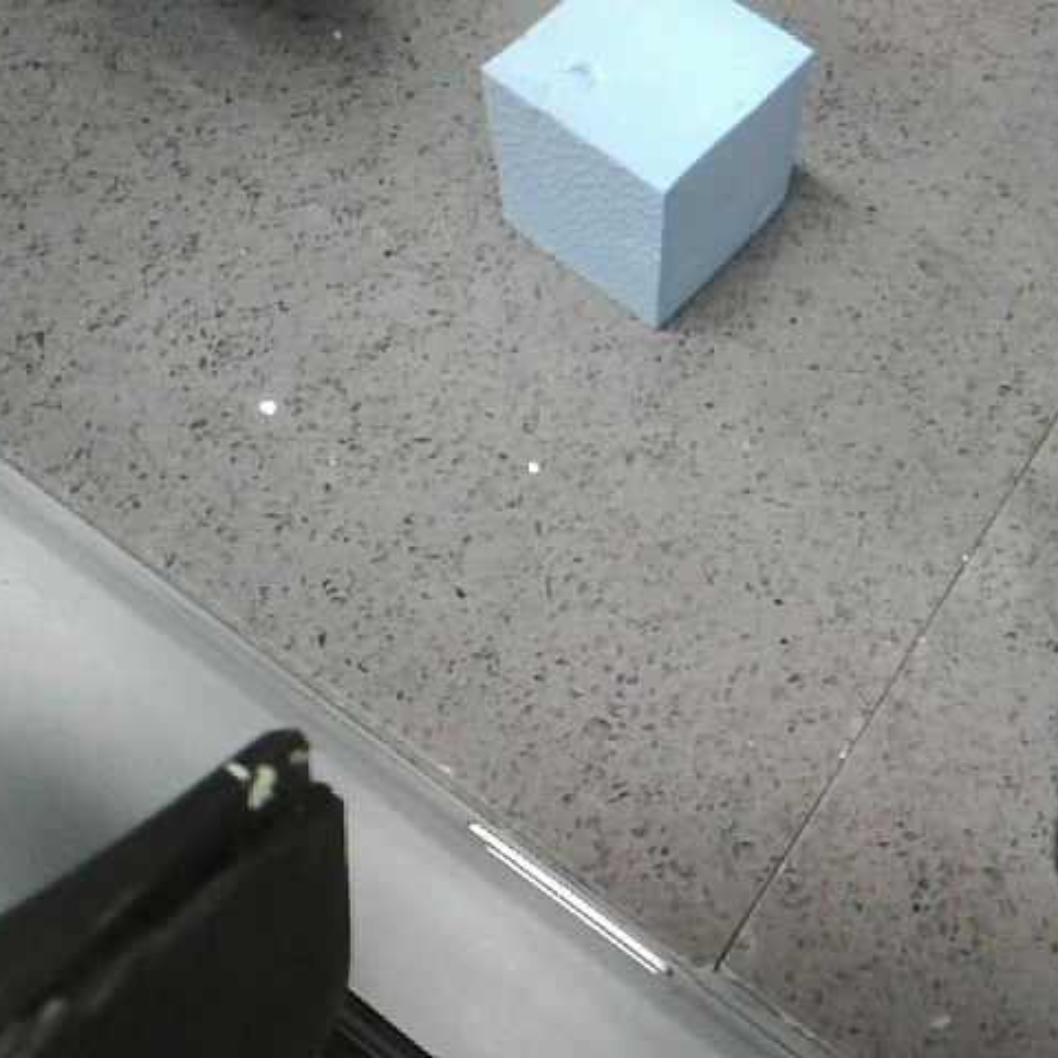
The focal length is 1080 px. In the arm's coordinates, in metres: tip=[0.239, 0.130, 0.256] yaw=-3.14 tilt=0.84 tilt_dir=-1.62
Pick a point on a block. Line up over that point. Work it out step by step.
Block: pixel (642, 115)
Going straight down, the gripper lands at: (668, 941)
Gap right in the image ~ -0.006 m
Gap up in the image ~ 0.180 m
Image right, in the arm's axes = (cos(yaw), sin(yaw)) = (cos(-3.14), sin(-3.14)) = (-1.000, -0.002)
Image up, in the arm's axes = (-sin(yaw), cos(yaw)) = (0.002, -1.000)
Move = gap right * image right + gap up * image up = -0.006 * (-1.000, -0.002) + 0.180 * (0.002, -1.000) = (0.006, -0.180) m
Target = tip + move = (0.239, 0.130) + (0.006, -0.180) = (0.245, -0.050) m
Distance to move = sqrt(0.006**2 + (-0.180)**2) = 0.180 m
Lined up already (within 0.02 m)? 0.180 >= 0.02, so no
